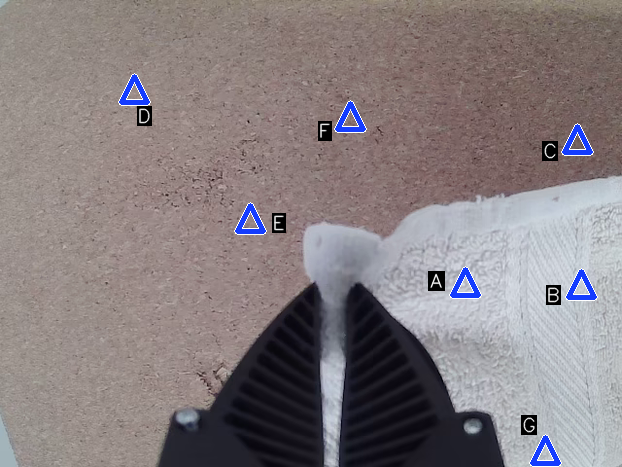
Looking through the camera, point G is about 161 millimeters away.
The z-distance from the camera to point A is 160 millimeters.
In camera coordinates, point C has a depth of 178 millimeters.
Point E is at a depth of 183 millimeters.
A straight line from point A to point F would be 69 millimeters long.
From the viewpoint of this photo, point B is 159 millimeters away.
